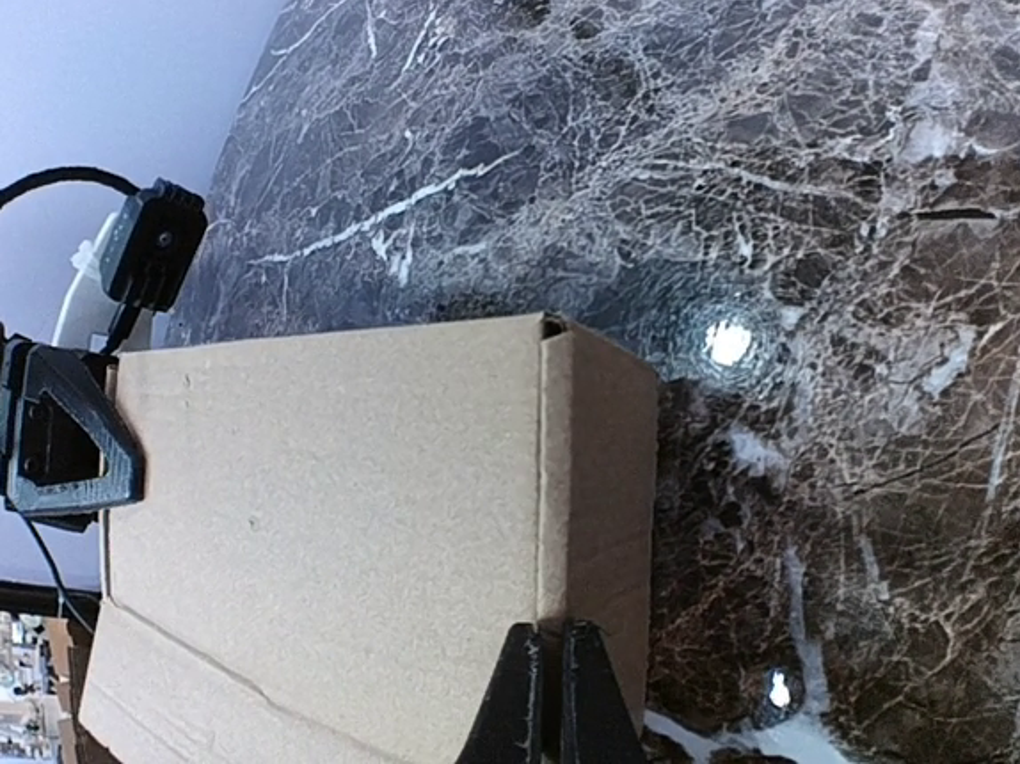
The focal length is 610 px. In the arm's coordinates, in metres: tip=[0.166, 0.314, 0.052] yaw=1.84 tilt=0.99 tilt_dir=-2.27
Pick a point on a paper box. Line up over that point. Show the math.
Paper box: pixel (338, 516)
Where the gripper would land: (648, 625)
Error right in the image ≈ -0.045 m
Error up in the image ≈ 0.023 m
Image right, in the arm's axes = (cos(yaw), sin(yaw)) = (cos(1.84), sin(1.84)) = (-0.266, 0.964)
Image up, in the arm's axes = (-sin(yaw), cos(yaw)) = (-0.964, -0.266)
Move = error right × image right + error up × image up = -0.045 × (-0.266, 0.964) + 0.023 × (-0.964, -0.266) = (-0.010, -0.049) m
New position = tip + move = (0.166, 0.314) + (-0.010, -0.049) = (0.156, 0.265) m
Distance to move = √((-0.010)² + (-0.049)²) = 0.050 m
Already lined up (within 0.02 m)? 0.050 ≥ 0.02, so no
